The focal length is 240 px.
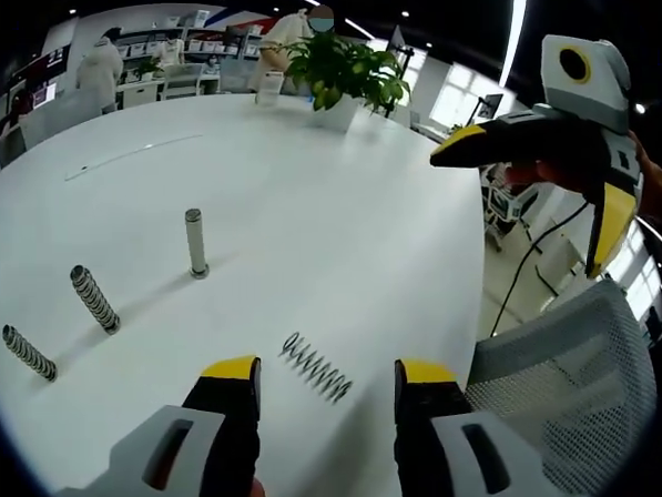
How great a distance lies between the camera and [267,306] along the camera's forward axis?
0.169m

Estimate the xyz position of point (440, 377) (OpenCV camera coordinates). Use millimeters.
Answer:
(46, 54, 80)

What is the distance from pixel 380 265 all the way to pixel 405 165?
0.448m

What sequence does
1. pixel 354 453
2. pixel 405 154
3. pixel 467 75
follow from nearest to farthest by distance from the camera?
pixel 354 453
pixel 405 154
pixel 467 75

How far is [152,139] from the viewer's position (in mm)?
338

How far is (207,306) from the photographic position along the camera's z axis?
15.1 cm

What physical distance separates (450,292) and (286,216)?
0.209 m

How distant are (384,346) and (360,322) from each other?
0.091 feet

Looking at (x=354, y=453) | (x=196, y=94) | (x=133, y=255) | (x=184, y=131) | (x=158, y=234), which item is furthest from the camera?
(x=196, y=94)

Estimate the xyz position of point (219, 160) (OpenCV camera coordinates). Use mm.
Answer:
(-177, -140, 322)

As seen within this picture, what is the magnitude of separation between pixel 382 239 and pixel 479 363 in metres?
0.185

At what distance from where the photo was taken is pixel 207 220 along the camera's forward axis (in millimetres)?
218

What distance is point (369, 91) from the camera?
563 millimetres

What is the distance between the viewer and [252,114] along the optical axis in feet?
1.968

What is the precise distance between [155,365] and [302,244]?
17.2cm

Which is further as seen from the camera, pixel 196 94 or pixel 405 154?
pixel 196 94

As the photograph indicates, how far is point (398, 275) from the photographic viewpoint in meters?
0.240

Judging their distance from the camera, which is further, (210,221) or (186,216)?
(210,221)

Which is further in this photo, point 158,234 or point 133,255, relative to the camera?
point 158,234

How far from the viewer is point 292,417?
4.45 inches

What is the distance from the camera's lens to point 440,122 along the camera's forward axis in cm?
429.9

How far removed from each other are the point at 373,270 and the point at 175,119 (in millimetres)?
633

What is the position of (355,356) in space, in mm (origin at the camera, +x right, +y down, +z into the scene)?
(18, 79, 158)
